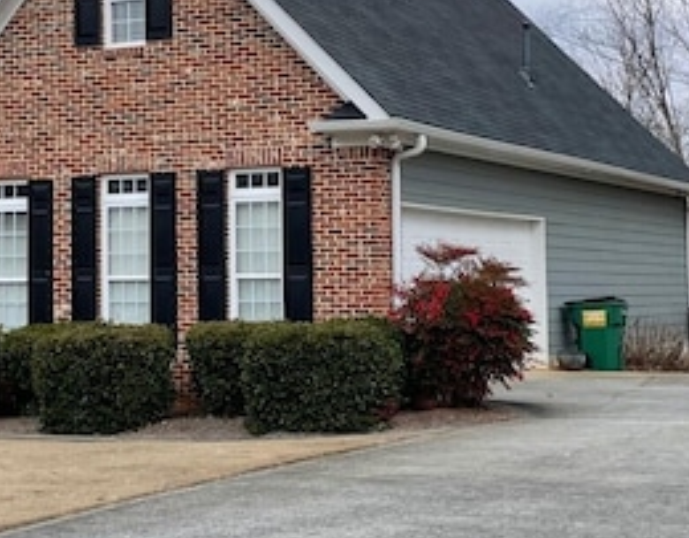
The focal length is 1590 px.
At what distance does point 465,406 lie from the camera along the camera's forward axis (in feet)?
58.1

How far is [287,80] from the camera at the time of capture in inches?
744

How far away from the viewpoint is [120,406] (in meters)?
17.6

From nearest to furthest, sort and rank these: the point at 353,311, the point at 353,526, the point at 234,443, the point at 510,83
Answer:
the point at 353,526 < the point at 234,443 < the point at 353,311 < the point at 510,83

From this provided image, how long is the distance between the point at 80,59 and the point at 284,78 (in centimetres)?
305

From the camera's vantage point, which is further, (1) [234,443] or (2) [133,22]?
(2) [133,22]

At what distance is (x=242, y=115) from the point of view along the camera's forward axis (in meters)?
19.2

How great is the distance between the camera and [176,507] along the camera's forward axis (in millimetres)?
11278

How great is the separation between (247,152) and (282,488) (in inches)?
304

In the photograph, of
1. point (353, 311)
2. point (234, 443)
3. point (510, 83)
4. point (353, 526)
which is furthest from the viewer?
point (510, 83)

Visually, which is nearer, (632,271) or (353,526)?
(353,526)

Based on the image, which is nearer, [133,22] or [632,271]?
[133,22]

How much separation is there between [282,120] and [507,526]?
9.50 m

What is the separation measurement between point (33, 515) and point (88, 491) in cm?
119

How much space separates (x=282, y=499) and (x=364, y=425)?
4852mm

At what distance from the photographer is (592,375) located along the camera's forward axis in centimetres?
2331

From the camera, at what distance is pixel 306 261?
18.8 metres

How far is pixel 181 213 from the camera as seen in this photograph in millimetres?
19596

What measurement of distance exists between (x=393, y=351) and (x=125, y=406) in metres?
3.16

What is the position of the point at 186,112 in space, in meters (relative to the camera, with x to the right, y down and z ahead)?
(-1.95, -1.94, 19.55)

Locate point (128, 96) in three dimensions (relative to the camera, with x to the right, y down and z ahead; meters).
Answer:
(-2.73, -2.18, 19.92)

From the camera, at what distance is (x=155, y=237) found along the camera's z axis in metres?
19.7

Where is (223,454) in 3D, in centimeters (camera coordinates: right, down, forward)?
(-109, 168, 1437)
